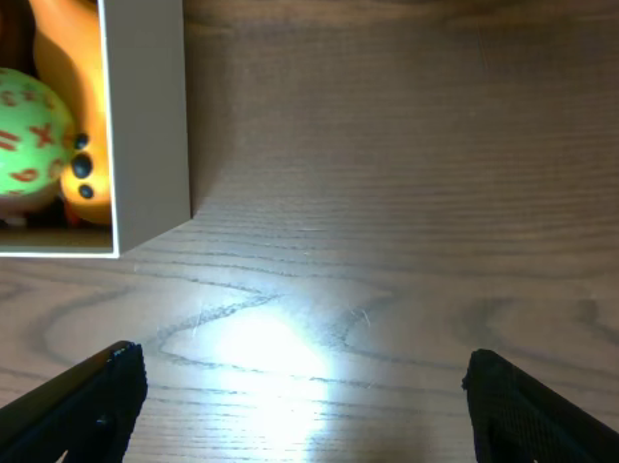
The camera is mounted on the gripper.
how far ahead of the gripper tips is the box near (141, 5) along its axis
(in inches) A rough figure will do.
7 inches in the pointing direction.
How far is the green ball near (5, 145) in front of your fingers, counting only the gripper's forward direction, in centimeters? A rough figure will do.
Roughly 13 centimeters ahead of the tips.
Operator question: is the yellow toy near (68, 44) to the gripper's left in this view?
Yes
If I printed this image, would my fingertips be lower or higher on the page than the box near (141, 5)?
The fingertips are lower in the image.
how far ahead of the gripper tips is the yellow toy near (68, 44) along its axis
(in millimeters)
Around 178 millimeters forward.
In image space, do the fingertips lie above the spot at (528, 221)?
No.
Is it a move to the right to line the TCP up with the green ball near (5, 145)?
No
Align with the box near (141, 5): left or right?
Left, judging by the image.
